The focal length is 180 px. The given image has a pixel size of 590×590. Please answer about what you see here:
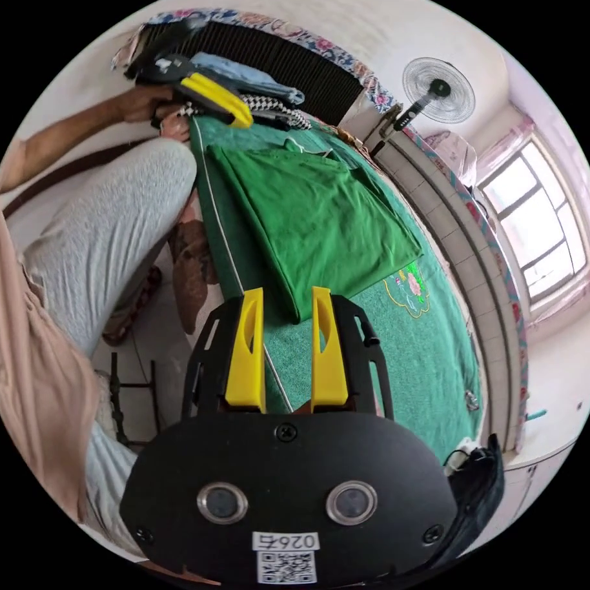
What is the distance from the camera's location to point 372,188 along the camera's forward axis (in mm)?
538

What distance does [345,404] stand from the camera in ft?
0.194

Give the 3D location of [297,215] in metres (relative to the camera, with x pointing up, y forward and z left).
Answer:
(0.141, 0.305, -0.005)

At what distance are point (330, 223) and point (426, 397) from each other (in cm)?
43.0

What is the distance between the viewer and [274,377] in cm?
20.0

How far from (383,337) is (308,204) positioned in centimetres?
29.2

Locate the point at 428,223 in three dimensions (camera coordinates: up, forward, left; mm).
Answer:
(574, 1172, -1095)

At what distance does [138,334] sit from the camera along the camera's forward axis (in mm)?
452

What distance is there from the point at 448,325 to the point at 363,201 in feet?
1.566

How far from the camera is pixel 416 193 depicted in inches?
45.65

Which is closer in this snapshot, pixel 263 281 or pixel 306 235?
pixel 263 281

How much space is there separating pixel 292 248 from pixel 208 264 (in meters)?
0.126

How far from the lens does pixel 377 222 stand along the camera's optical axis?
1.488ft

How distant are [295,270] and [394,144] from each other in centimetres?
171.4

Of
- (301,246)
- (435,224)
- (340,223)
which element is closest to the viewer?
(301,246)

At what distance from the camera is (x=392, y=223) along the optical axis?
0.495 metres

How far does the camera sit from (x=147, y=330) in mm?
472

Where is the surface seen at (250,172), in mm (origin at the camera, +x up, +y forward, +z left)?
(225, 284, 81)

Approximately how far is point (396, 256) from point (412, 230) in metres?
0.269

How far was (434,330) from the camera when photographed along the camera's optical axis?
399mm

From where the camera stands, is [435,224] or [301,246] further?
[435,224]

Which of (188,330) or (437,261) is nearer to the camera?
(188,330)

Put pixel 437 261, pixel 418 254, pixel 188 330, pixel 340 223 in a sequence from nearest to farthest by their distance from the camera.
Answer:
pixel 188 330 → pixel 340 223 → pixel 418 254 → pixel 437 261
